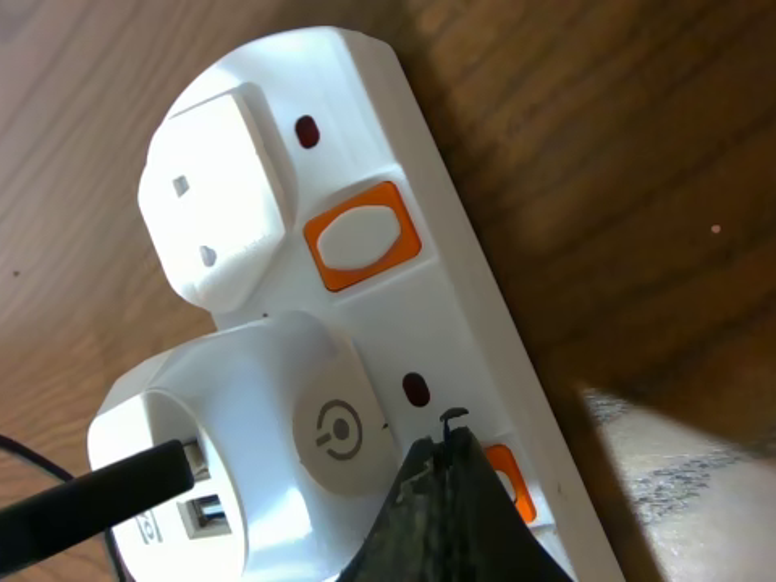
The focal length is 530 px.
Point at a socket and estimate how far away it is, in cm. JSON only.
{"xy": [259, 180], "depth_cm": 10.5}
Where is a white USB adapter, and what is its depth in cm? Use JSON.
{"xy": [259, 445], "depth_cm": 7.8}
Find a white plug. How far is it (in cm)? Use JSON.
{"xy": [215, 199], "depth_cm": 11.5}
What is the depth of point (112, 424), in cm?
9.9
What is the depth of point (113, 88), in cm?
18.2
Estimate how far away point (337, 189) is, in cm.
10.3
